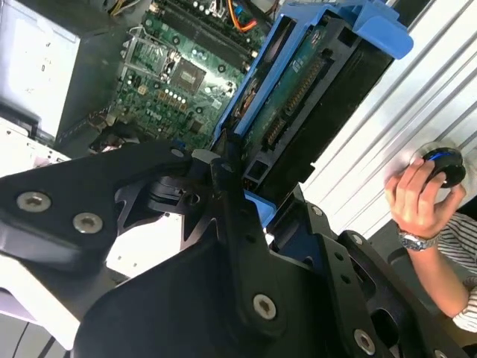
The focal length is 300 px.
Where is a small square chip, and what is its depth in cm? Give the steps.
Pixel: (188, 76)
Opposite edges: (175, 70), (201, 82)
Size in pixels = √((201 − 175)² + (82 − 70)²) = 29 px
Physical size ≈ 4.2 cm
Depth = focal length × physical size / size in pixels = 300 × 4.2 / 29 = 43.4 cm
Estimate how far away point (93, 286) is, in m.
0.067
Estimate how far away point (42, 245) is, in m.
0.063
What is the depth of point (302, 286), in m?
0.086
